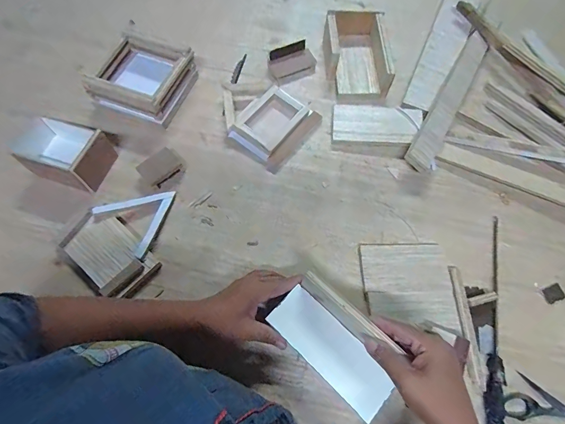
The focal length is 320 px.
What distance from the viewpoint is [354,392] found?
0.382 m

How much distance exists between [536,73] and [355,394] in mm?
692

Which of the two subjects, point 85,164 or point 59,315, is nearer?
point 59,315

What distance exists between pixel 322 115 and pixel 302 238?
0.243m

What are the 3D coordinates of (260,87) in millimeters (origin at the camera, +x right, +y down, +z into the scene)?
(-42, -237, 623)

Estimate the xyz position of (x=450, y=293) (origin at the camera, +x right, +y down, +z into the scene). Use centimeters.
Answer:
(24.4, 11.8, 46.8)

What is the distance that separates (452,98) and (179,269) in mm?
554

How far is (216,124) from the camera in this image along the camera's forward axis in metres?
0.572

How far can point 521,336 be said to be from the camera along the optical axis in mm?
457

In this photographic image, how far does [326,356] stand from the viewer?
403 mm

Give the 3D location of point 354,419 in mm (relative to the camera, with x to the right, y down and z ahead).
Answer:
(91, 260, 402)

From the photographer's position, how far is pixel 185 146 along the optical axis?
556mm

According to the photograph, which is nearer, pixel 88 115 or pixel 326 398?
pixel 326 398

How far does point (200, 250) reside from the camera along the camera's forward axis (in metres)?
0.493

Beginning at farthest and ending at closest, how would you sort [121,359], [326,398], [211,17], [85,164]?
[211,17], [85,164], [326,398], [121,359]

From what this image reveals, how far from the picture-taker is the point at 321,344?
1.337ft

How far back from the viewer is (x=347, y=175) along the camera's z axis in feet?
1.827

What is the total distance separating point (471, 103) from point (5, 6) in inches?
37.60

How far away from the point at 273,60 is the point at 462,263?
0.493 metres

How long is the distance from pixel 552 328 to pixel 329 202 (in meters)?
0.369

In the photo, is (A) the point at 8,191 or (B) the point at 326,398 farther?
(A) the point at 8,191

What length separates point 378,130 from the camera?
22.67 inches

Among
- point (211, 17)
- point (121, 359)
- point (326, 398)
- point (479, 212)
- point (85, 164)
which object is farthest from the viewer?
point (211, 17)
